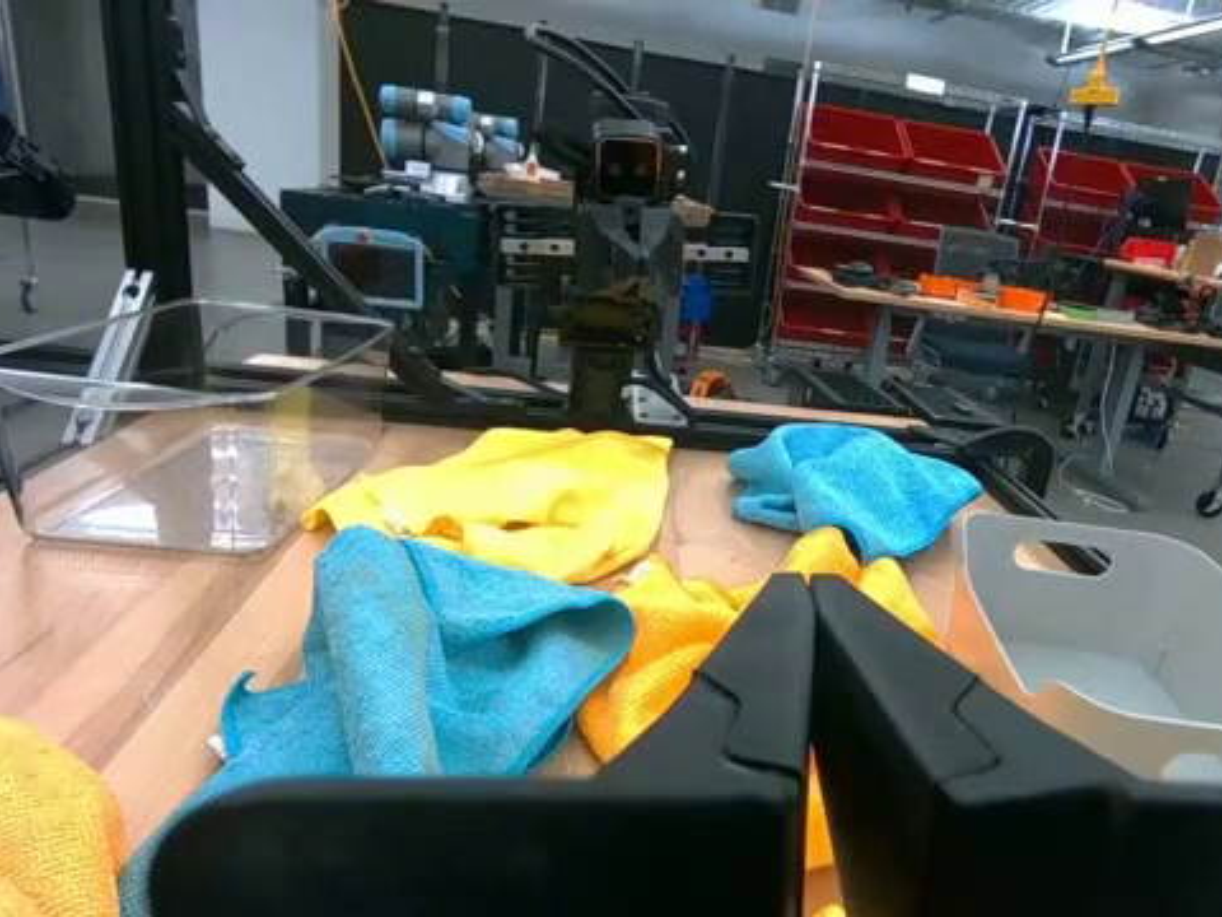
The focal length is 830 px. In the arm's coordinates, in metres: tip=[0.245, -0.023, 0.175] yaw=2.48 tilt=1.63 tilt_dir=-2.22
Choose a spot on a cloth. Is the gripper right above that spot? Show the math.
Cloth: pixel (540, 500)
Where the gripper would land: below the picture
Offset right in the picture ≈ -0.117 m
Offset up in the picture ≈ 0.374 m
Picture right, in the arm's axes = (cos(yaw), sin(yaw)) = (cos(2.48), sin(2.48)) = (-0.789, 0.614)
Picture up, in the arm's axes = (-sin(yaw), cos(yaw)) = (-0.614, -0.789)
Move = offset right · picture right + offset up · picture up = -0.117 · (-0.789, 0.614) + 0.374 · (-0.614, -0.789) = (-0.137, -0.367) m
Target = tip + move = (0.245, -0.023) + (-0.137, -0.367) = (0.108, -0.390) m
Length of the move = √((-0.137)² + (-0.367)²) = 0.392 m
Lined up (within 0.02 m)? 0.392 ≥ 0.02, so no
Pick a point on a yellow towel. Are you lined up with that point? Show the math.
Yellow towel: pixel (688, 610)
Where the gripper would land: below the picture
Offset right in the picture ≈ -0.020 m
Offset up in the picture ≈ 0.255 m
Picture right, in the arm's axes = (cos(yaw), sin(yaw)) = (cos(2.48), sin(2.48)) = (-0.789, 0.614)
Picture up, in the arm's axes = (-sin(yaw), cos(yaw)) = (-0.614, -0.789)
Move = offset right · picture right + offset up · picture up = -0.020 · (-0.789, 0.614) + 0.255 · (-0.614, -0.789) = (-0.141, -0.213) m
Target = tip + move = (0.245, -0.023) + (-0.141, -0.213) = (0.104, -0.236) m
Length of the move = √((-0.141)² + (-0.213)²) = 0.255 m
Lined up (within 0.02 m)? 0.255 ≥ 0.02, so no
